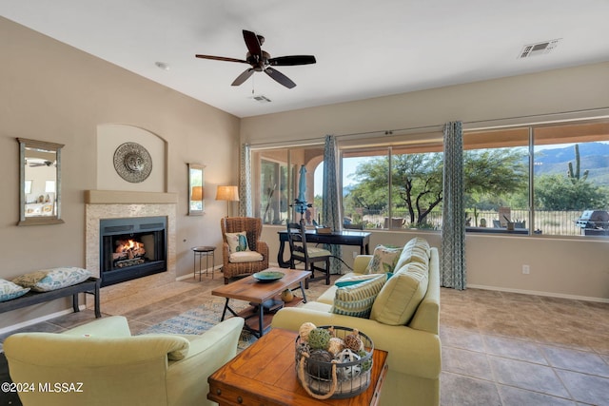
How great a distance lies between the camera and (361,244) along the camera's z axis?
4270 mm

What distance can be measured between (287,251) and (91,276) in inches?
124

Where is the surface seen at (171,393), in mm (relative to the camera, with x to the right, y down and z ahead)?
(-497, 712, 1031)

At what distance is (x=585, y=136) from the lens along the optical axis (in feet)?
12.5

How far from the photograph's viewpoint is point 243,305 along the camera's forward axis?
11.4 ft

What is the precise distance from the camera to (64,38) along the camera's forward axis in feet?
10.2

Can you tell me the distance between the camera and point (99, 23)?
283 cm

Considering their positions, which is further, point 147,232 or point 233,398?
point 147,232

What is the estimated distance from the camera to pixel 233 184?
19.4 ft

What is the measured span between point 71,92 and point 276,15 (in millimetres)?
2623

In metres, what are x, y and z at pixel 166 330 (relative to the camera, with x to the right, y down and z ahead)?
(-1.39, 1.29, 2.78)

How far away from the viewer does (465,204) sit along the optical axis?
14.1ft

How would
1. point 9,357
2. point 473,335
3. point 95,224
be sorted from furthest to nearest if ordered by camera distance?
point 95,224 → point 473,335 → point 9,357

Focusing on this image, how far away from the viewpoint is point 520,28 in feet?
9.45

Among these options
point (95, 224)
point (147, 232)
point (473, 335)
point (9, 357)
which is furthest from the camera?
point (147, 232)

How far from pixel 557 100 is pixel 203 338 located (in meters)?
5.08

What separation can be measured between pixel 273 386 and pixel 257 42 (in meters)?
2.71

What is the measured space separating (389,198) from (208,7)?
3.77 meters

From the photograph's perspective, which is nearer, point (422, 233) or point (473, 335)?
point (473, 335)

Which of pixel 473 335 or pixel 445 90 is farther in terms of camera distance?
pixel 445 90

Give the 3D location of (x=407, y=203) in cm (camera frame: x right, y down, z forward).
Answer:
(179, 0, 477)

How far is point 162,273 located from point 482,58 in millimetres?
5459

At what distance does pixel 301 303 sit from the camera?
10.7ft
